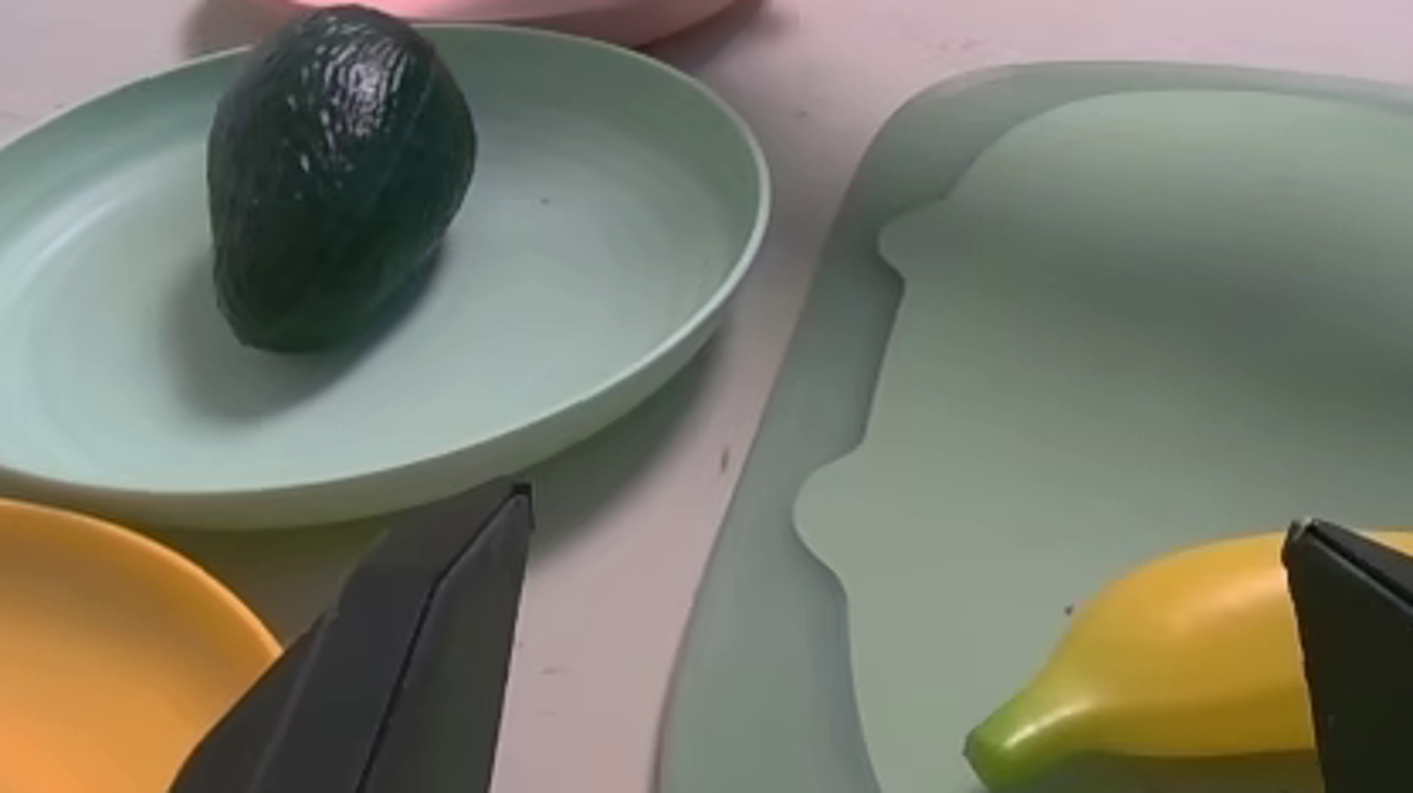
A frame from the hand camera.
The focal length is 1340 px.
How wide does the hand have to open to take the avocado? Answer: about 5.5 cm
